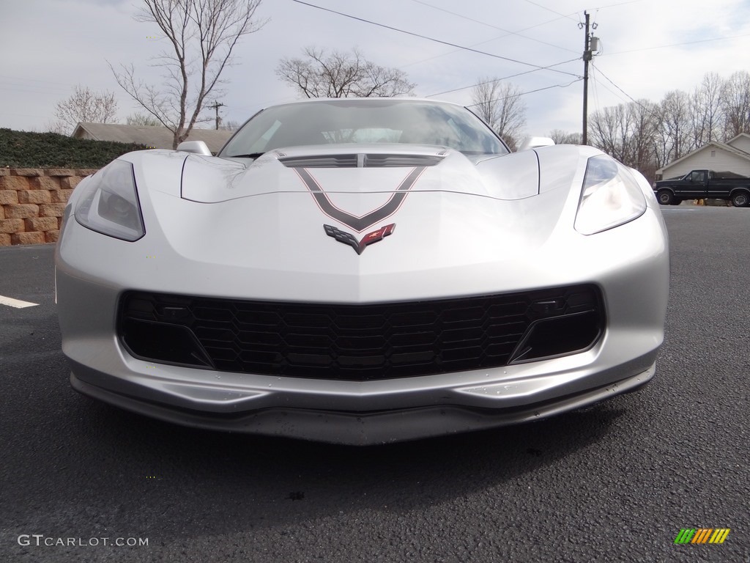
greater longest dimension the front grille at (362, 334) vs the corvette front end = corvette front end
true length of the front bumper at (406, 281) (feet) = 6.0
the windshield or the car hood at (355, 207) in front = car hood
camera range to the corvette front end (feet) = 7.4
